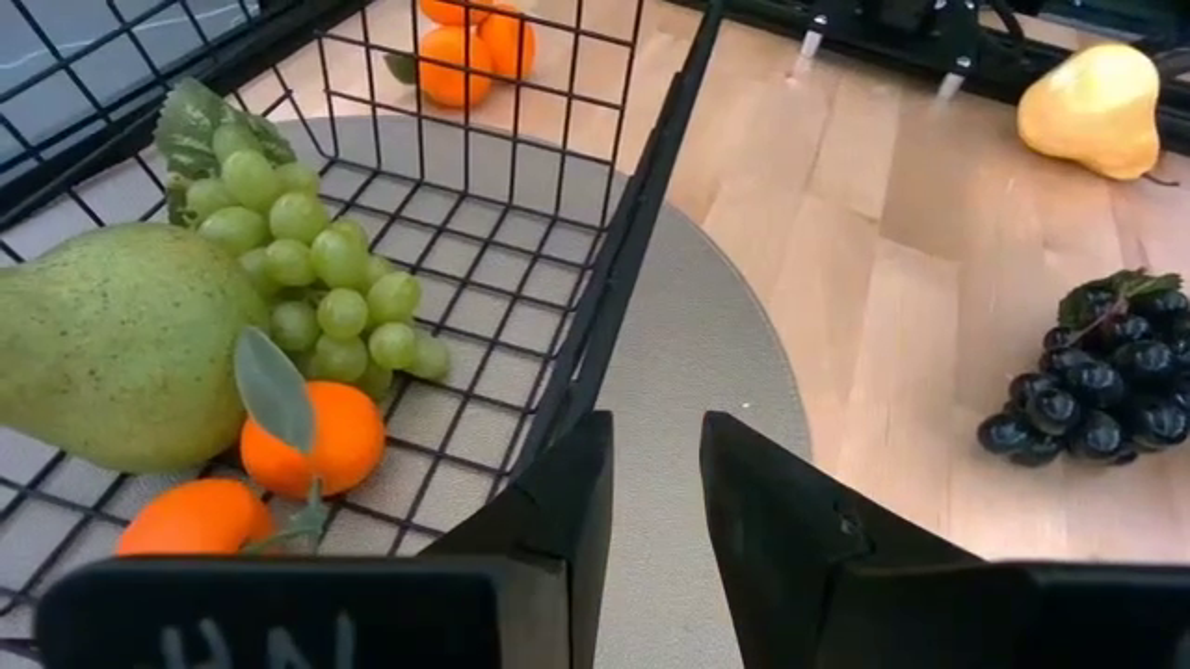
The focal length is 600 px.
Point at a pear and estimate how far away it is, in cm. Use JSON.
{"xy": [131, 307], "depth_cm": 17.3}
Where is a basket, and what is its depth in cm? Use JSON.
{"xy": [486, 192], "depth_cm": 35.9}
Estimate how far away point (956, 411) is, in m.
0.293
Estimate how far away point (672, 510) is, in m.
0.251
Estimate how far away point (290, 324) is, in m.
0.227
